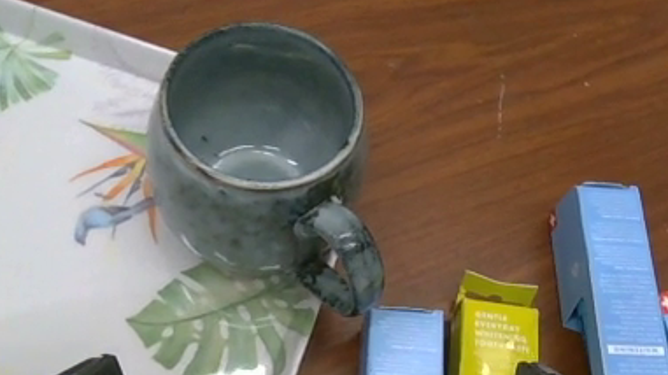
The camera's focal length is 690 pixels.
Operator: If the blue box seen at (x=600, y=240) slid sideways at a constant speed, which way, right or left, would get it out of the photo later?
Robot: Left
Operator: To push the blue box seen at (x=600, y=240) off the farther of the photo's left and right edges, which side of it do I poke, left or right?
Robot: Right
